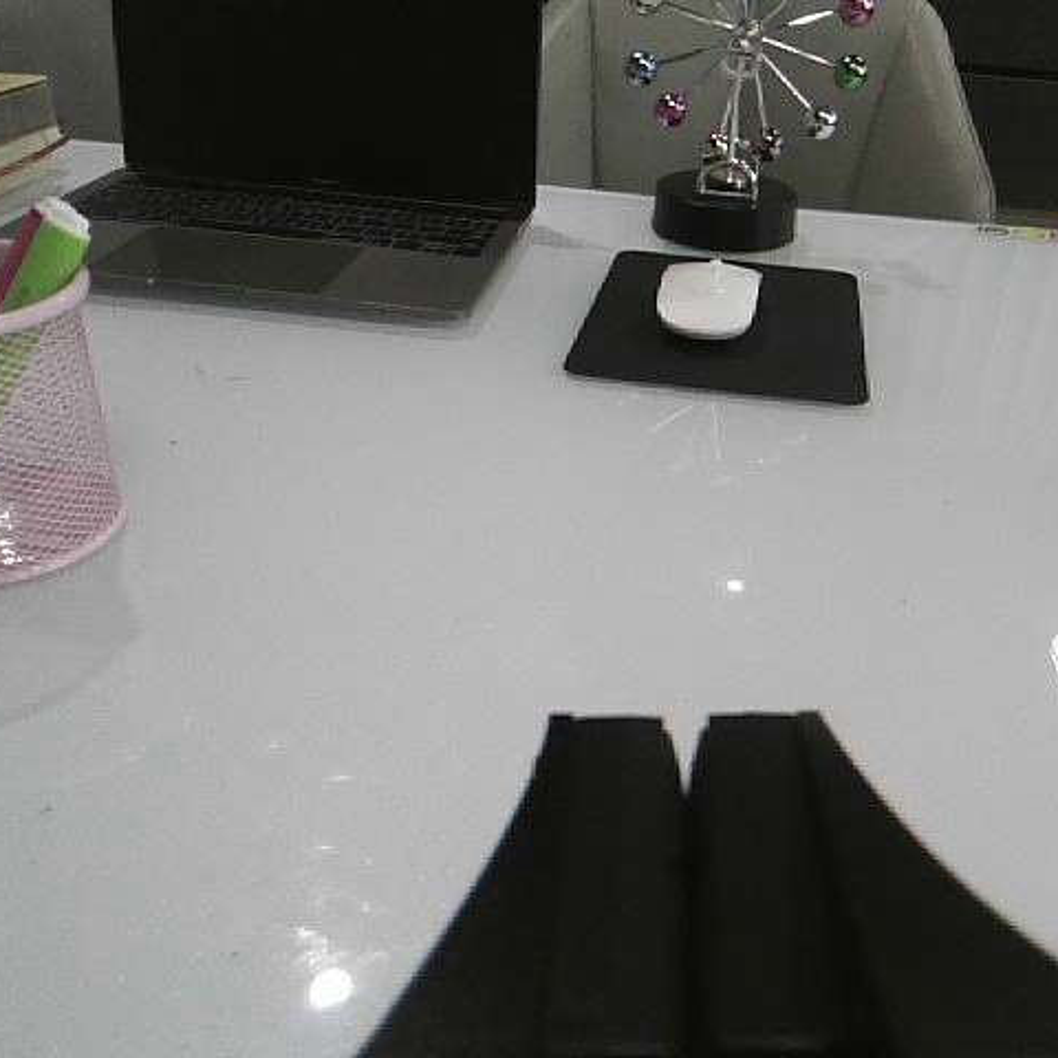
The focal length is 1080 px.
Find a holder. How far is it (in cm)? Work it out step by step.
Pixel: (45, 497)
Opposite edges: (46, 300), (46, 571)
Apparent span = 571 − 300 = 271 px
Physical span ≈ 10.0 cm
Distance = focal length × physical span ÷ apparent span = 1080 × 10.0 ÷ 271 = 39.9 cm
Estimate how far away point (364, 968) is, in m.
0.275
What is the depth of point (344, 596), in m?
0.402
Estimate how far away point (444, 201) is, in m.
0.786
